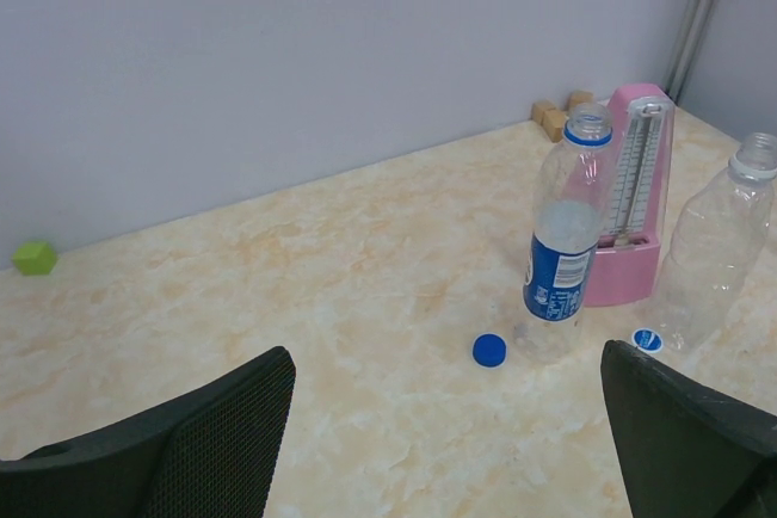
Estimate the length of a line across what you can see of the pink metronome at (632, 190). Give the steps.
Real size ≈ 20.7 cm
Opposite edges: (618, 303), (646, 84)
Size in pixels = sqrt((646 - 618)^2 + (303 - 84)^2) = 221 px
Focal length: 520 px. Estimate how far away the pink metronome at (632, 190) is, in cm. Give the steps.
Depth = focal length * real size / size in pixels = 520 * 20.7 / 221 = 48.7 cm
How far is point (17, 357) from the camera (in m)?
0.467
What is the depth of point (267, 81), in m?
0.562
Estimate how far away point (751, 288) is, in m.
0.544
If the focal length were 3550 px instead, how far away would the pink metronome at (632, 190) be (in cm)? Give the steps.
Depth = focal length * real size / size in pixels = 3550 * 20.7 / 221 = 332.5 cm
